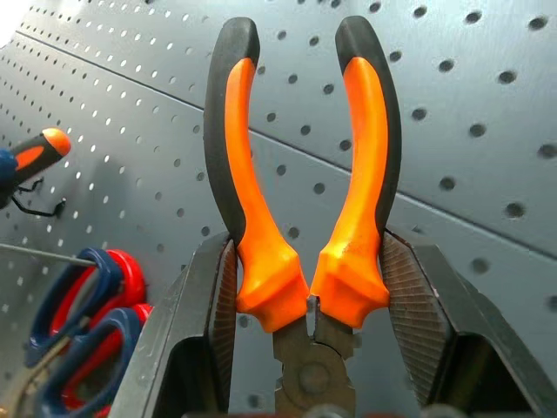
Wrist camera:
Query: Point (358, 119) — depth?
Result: 9 centimetres
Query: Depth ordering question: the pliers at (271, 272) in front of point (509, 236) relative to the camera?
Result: yep
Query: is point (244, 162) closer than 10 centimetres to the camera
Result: yep
